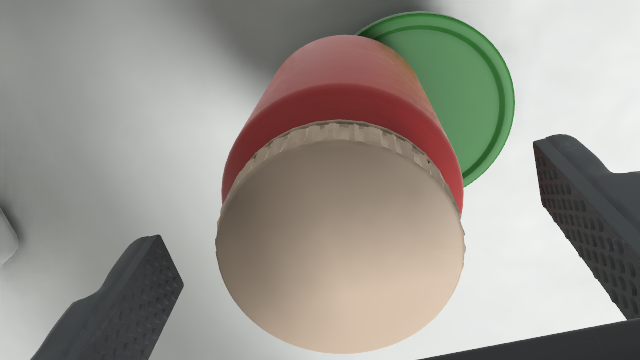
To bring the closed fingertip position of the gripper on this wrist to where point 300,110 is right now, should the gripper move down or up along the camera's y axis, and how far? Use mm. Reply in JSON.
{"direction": "up", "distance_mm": 31}

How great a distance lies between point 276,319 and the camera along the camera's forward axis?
14.5 cm

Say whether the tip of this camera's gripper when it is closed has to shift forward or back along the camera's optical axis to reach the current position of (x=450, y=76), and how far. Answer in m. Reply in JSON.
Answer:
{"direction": "forward", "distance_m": 0.091}

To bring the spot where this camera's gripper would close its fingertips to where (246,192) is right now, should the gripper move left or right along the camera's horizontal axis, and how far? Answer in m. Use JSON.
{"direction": "left", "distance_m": 0.025}

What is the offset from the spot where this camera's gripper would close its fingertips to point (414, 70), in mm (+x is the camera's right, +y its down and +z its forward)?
(37, -63, 91)

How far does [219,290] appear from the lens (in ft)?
1.229

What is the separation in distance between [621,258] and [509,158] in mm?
235

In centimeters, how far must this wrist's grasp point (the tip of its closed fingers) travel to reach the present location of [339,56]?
6.4

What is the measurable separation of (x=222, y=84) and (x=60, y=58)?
0.097 meters

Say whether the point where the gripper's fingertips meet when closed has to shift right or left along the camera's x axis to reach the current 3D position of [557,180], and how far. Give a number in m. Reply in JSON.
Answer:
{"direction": "right", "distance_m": 0.050}

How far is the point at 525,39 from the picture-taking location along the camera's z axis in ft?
0.964

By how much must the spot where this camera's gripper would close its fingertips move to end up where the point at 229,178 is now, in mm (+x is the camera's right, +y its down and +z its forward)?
(-34, -12, 3)

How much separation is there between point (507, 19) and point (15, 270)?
0.366m

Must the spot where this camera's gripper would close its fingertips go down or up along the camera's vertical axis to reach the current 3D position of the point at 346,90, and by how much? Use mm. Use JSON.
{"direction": "up", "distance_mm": 37}

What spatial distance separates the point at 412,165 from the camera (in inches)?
4.90

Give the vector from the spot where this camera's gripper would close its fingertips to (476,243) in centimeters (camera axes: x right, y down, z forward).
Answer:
(9.7, 3.1, 19.3)

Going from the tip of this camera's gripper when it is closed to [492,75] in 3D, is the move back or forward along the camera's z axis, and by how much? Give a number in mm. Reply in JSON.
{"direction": "forward", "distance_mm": 90}

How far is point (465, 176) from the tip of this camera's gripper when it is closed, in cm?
12.9

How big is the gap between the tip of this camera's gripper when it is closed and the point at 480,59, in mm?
129

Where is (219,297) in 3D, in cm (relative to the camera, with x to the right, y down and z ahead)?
(-7.2, 8.4, 37.7)
